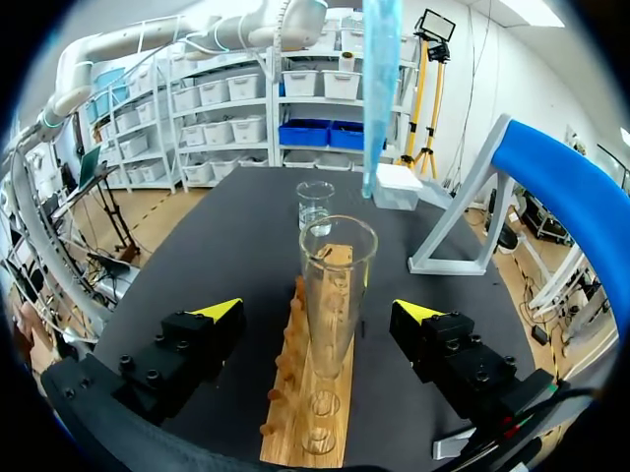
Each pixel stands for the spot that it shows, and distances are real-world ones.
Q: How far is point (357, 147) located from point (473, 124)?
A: About 1607 millimetres.
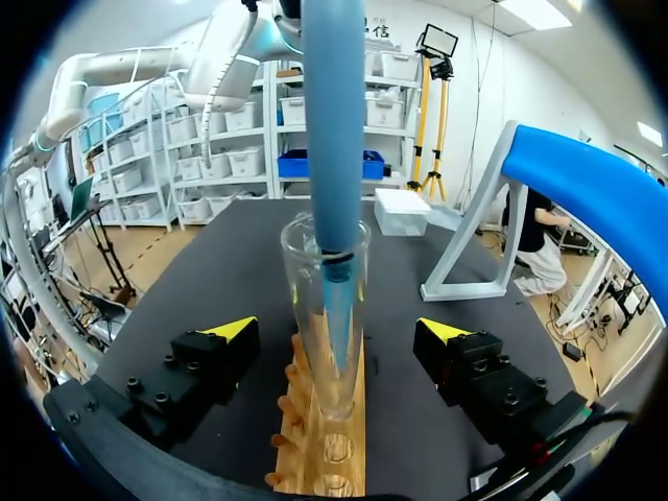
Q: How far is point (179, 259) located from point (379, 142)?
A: About 2126 millimetres.
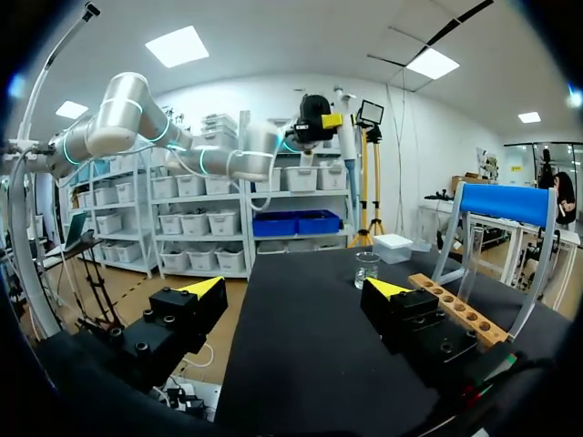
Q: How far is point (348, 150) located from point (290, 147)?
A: About 255 millimetres.
